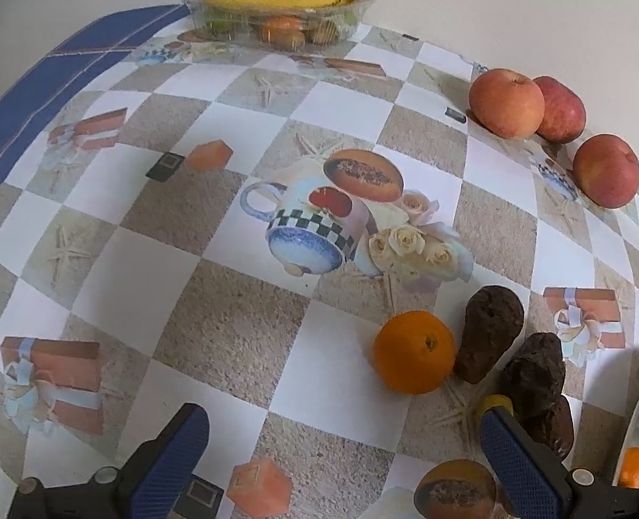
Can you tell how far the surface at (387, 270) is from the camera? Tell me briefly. Close to 18.0 centimetres.
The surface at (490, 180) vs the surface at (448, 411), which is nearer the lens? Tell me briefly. The surface at (448, 411) is closest.
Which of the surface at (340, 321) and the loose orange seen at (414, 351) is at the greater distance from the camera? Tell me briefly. That's the surface at (340, 321).
